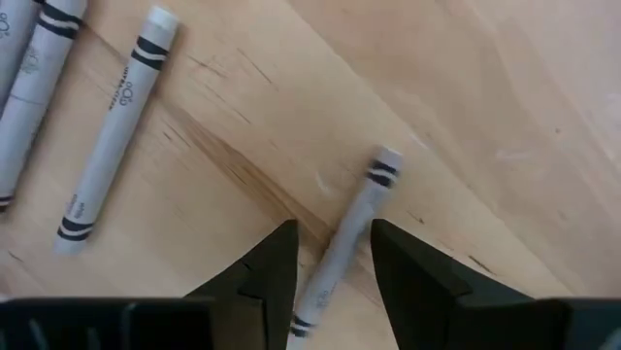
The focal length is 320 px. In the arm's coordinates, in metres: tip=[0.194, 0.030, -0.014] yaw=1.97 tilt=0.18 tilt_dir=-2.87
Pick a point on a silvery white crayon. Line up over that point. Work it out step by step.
Silvery white crayon: pixel (59, 22)
Where the gripper would land: (339, 229)
Gap right in the picture ≈ -0.081 m
Gap up in the picture ≈ 0.065 m
Picture right, in the arm's axes = (cos(yaw), sin(yaw)) = (cos(1.97), sin(1.97)) = (-0.389, 0.921)
Picture up, in the arm's axes = (-sin(yaw), cos(yaw)) = (-0.921, -0.389)
Move = gap right × picture right + gap up × picture up = -0.081 × (-0.389, 0.921) + 0.065 × (-0.921, -0.389) = (-0.028, -0.100) m
New position = tip + move = (0.194, 0.030) + (-0.028, -0.100) = (0.166, -0.070) m
Distance to move = √((-0.028)² + (-0.100)²) = 0.104 m
Lined up before moving (within 0.02 m)? 0.104 ≥ 0.02, so no
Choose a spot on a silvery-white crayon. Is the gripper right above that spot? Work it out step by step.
Silvery-white crayon: pixel (151, 48)
Where the gripper would land: (339, 229)
Gap right in the picture ≈ -0.058 m
Gap up in the picture ≈ 0.059 m
Picture right, in the arm's axes = (cos(yaw), sin(yaw)) = (cos(1.97), sin(1.97)) = (-0.389, 0.921)
Picture up, in the arm's axes = (-sin(yaw), cos(yaw)) = (-0.921, -0.389)
Move = gap right × picture right + gap up × picture up = -0.058 × (-0.389, 0.921) + 0.059 × (-0.921, -0.389) = (-0.032, -0.076) m
New position = tip + move = (0.194, 0.030) + (-0.032, -0.076) = (0.162, -0.046) m
Distance to move = √((-0.032)² + (-0.076)²) = 0.082 m
Lined up (within 0.02 m)? 0.082 ≥ 0.02, so no
